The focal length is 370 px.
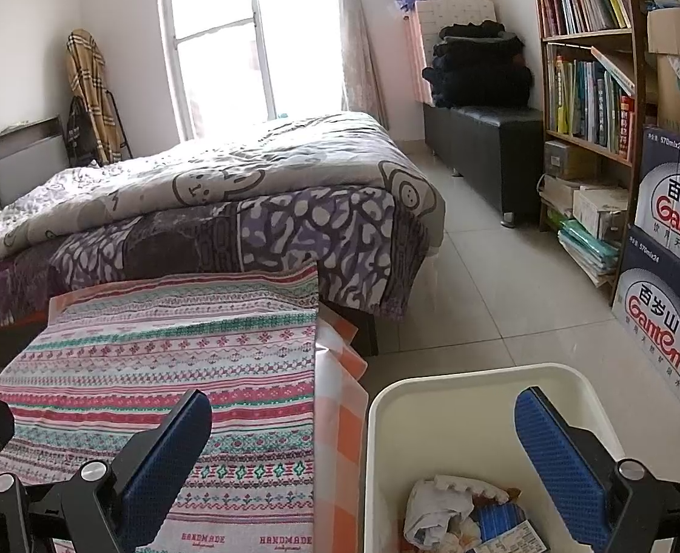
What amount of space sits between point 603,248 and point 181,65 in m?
2.915

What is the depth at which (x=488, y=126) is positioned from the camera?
1.163 m

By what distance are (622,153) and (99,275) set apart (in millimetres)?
1207

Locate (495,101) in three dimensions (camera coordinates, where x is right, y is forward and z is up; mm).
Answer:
(729, 1544, 851)

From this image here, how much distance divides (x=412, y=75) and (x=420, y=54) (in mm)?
442

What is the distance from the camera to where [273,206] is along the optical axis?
657mm

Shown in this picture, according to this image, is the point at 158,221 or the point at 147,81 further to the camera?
the point at 147,81

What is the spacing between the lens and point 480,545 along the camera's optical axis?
0.358 meters

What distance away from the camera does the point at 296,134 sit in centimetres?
130.5

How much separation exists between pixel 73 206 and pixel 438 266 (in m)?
1.055

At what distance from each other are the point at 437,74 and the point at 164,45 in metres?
2.049

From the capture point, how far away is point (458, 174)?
73.28 inches

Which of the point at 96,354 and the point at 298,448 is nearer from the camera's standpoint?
the point at 298,448

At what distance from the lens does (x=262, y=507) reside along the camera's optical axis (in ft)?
0.847

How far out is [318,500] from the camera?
0.864 ft

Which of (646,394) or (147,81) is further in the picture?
(147,81)

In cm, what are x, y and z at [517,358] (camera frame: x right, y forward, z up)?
(37.0, 70.7, -17.0)

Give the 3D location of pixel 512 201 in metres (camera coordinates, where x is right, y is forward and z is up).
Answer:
(0.599, 1.190, 0.266)

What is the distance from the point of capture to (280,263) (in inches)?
25.42

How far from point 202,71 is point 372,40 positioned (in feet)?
4.174

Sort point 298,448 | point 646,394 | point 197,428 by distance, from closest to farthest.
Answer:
point 197,428 < point 298,448 < point 646,394

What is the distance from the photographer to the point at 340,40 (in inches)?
84.10

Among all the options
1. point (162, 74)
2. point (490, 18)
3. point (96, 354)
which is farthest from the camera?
point (162, 74)
